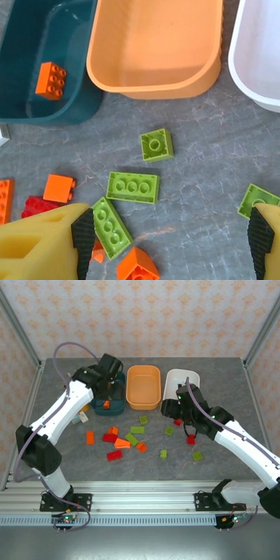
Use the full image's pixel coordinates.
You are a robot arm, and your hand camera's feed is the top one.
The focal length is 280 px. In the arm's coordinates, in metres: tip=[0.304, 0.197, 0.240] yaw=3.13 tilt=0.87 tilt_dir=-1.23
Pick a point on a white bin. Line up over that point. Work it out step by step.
White bin: pixel (261, 47)
Spot straight below the gripper: (253, 213)
Error right in the picture ~ 0.028 m
Error up in the picture ~ 0.184 m
Picture right, in the arm's axes = (cos(yaw), sin(yaw)) = (cos(3.13), sin(3.13)) = (-1.000, 0.012)
Picture up, in the arm's axes = (-sin(yaw), cos(yaw)) = (-0.012, -1.000)
Move = error right * picture right + error up * picture up = 0.028 * (-1.000, 0.012) + 0.184 * (-0.012, -1.000) = (-0.030, -0.184) m
Goal = tip + move = (0.304, 0.197) + (-0.030, -0.184) = (0.274, 0.013) m
Length of the move = sqrt((-0.030)**2 + (-0.184)**2) = 0.186 m
Lined up before the move (within 0.02 m)? 0.186 >= 0.02, so no
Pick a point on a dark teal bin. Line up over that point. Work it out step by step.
Dark teal bin: pixel (14, 55)
Spot straight below the gripper: (253, 213)
Error right in the picture ~ -0.329 m
Error up in the picture ~ 0.227 m
Picture right, in the arm's axes = (cos(yaw), sin(yaw)) = (cos(3.13), sin(3.13)) = (-1.000, 0.012)
Picture up, in the arm's axes = (-sin(yaw), cos(yaw)) = (-0.012, -1.000)
Move = error right * picture right + error up * picture up = -0.329 * (-1.000, 0.012) + 0.227 * (-0.012, -1.000) = (0.326, -0.231) m
Goal = tip + move = (0.304, 0.197) + (0.326, -0.231) = (0.630, -0.034) m
Length of the move = sqrt(0.326**2 + (-0.231)**2) = 0.400 m
Lined up before the move (within 0.02 m)? 0.400 >= 0.02, so no
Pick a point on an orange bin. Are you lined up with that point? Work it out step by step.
Orange bin: pixel (152, 18)
Spot straight below the gripper: (253, 213)
Error right in the picture ~ -0.115 m
Error up in the picture ~ 0.265 m
Picture right, in the arm's axes = (cos(yaw), sin(yaw)) = (cos(3.13), sin(3.13)) = (-1.000, 0.012)
Picture up, in the arm's axes = (-sin(yaw), cos(yaw)) = (-0.012, -1.000)
Move = error right * picture right + error up * picture up = -0.115 * (-1.000, 0.012) + 0.265 * (-0.012, -1.000) = (0.112, -0.266) m
Goal = tip + move = (0.304, 0.197) + (0.112, -0.266) = (0.416, -0.069) m
Length of the move = sqrt(0.112**2 + (-0.266)**2) = 0.289 m
Lined up (within 0.02 m)? 0.289 >= 0.02, so no
